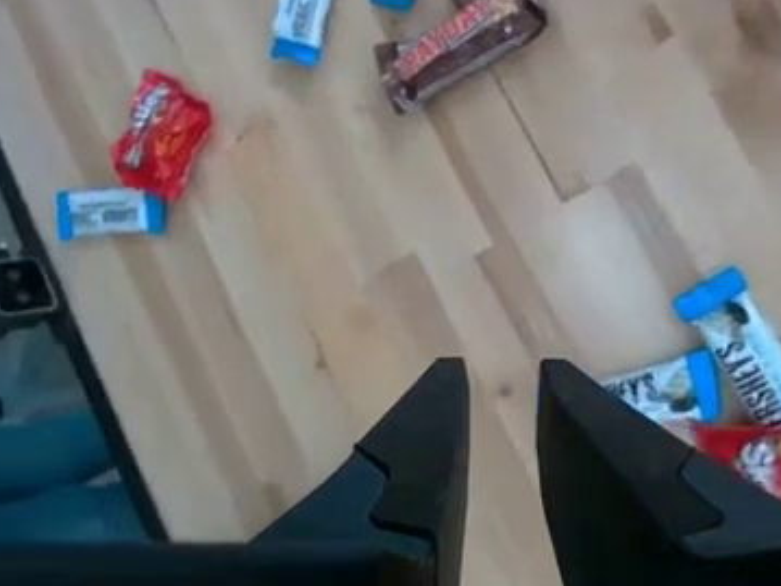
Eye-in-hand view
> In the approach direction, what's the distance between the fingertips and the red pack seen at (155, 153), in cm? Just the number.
35.6
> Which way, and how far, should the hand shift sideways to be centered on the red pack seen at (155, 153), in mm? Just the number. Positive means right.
-200
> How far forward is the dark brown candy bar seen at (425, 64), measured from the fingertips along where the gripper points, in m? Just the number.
0.300
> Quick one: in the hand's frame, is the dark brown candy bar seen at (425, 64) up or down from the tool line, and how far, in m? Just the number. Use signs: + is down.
-0.030
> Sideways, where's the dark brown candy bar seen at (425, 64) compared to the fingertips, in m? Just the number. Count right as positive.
-0.024
